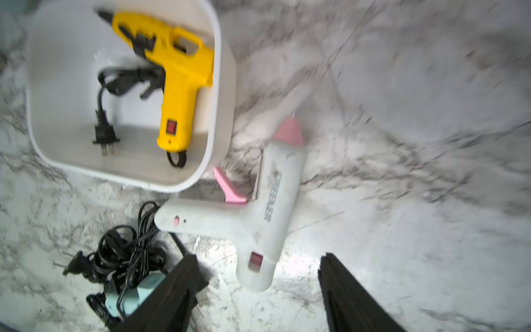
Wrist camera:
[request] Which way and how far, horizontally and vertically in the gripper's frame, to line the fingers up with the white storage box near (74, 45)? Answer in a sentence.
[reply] Go 253 millimetres left and 107 millimetres up.
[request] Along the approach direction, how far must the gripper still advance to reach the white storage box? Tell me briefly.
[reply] About 226 millimetres, forward only.
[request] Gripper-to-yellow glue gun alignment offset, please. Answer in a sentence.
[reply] Slide 95 millimetres left and 102 millimetres up.
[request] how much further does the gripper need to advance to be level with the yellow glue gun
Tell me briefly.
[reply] Something like 149 millimetres.
